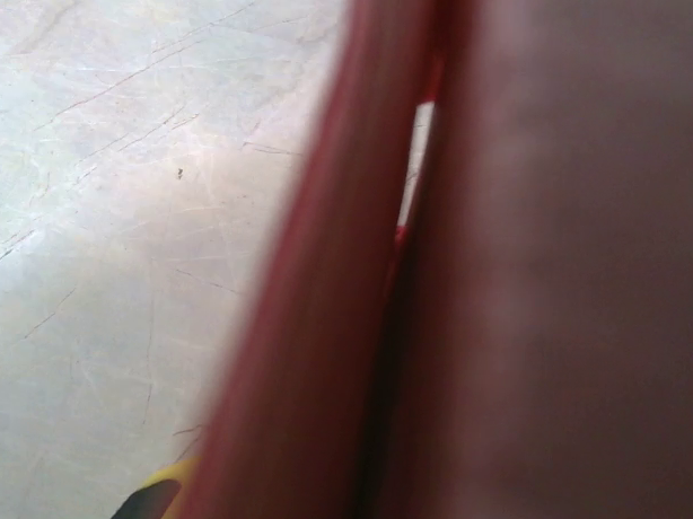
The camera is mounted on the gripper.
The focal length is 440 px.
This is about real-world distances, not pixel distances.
Kindly provide the distance between point (190, 36) and point (123, 246). Roughly is fine.
11 cm or so.
Give the depth of point (77, 67) relative to the camera. Roughly is fine.
It's roughly 17 cm from the lens.
How far from the camera would you say point (190, 36) is? Roughly is fine.
It's 18 cm away.
How far off is point (123, 246) from whoever took this picture? Roughly is fine.
13 cm or so.
What is the depth value of point (108, 420)? Roughly is fine.
It's 10 cm away.
